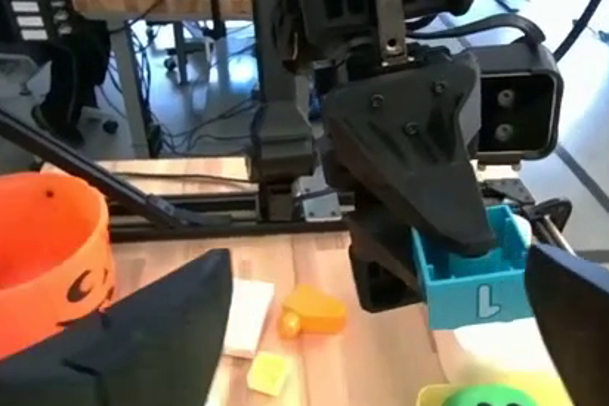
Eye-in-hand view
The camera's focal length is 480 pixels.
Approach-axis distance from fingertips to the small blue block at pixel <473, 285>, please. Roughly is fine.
0.02 m more.
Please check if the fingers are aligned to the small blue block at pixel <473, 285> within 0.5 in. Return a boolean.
false
